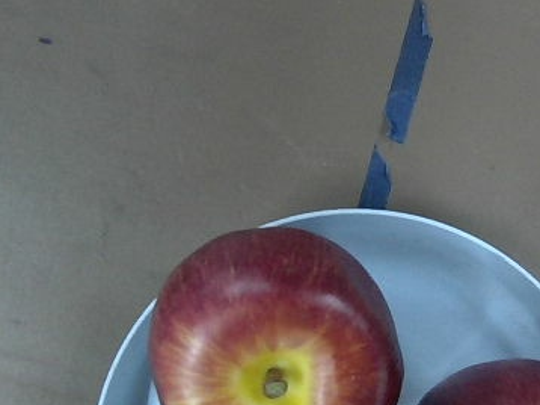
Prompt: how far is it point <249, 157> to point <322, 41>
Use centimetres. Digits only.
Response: 4.9

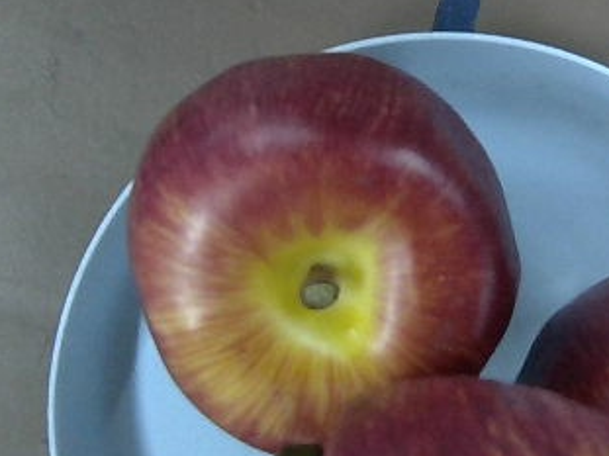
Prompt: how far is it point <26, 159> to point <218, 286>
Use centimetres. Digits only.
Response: 9.2

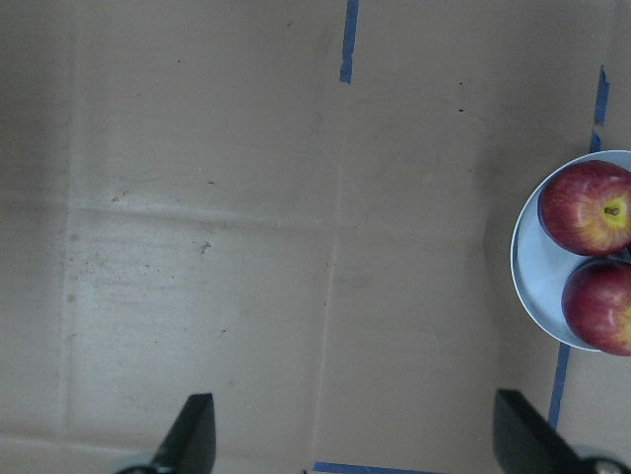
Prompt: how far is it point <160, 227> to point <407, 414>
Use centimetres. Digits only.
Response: 29.8

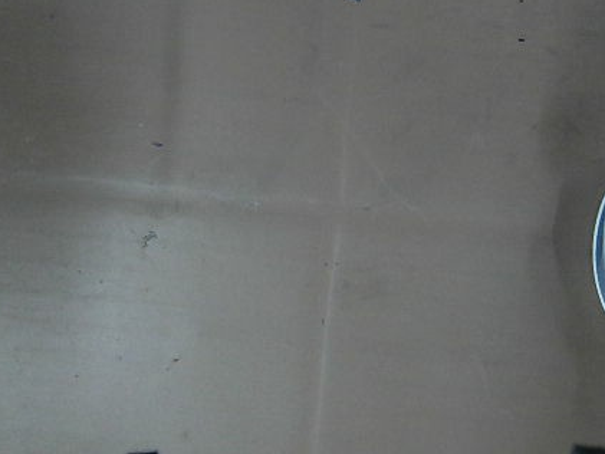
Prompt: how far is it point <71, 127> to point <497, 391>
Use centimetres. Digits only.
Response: 32.6

